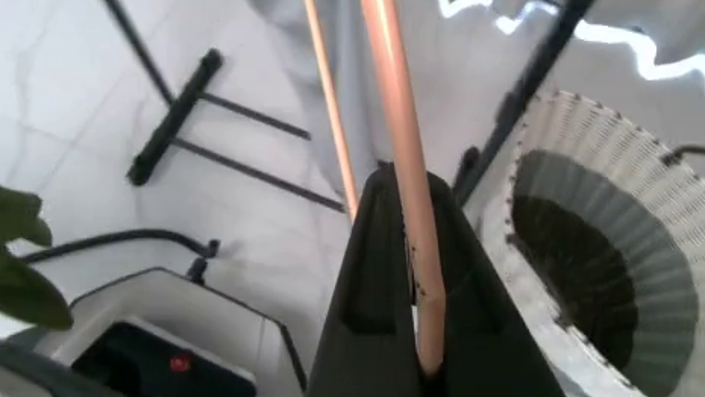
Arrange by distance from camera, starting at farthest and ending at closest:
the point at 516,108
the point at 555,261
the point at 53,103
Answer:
the point at 53,103, the point at 555,261, the point at 516,108

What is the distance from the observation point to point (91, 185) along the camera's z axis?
1.19m

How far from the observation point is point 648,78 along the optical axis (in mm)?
1328

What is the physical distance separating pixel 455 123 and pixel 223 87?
0.62 meters

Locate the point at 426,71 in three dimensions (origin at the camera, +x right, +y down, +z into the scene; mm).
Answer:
(204, -345, 1319)

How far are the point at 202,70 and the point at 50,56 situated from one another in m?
0.42

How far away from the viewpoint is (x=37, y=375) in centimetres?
41.2

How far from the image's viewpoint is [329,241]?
114.6 centimetres

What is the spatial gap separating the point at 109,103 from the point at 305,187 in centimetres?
56.0

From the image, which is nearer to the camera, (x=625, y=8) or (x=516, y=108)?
(x=516, y=108)

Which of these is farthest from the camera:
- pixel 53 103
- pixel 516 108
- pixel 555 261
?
pixel 53 103

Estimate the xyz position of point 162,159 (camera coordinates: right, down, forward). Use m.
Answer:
(-0.464, -0.096, 1.211)

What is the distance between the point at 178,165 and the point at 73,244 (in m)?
0.29

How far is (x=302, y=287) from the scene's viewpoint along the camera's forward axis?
110.7 centimetres

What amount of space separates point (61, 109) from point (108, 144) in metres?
0.17

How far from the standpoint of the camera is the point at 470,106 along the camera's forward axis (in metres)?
1.28

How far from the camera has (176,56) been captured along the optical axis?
133.1 centimetres

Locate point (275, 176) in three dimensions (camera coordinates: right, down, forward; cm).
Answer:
(-18.6, -5.5, 119.9)

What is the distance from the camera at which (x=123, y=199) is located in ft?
3.85

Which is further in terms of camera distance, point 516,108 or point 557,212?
point 557,212

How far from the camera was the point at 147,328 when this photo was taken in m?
0.83

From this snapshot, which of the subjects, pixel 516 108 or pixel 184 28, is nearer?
pixel 516 108

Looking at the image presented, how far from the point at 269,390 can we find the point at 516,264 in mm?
441
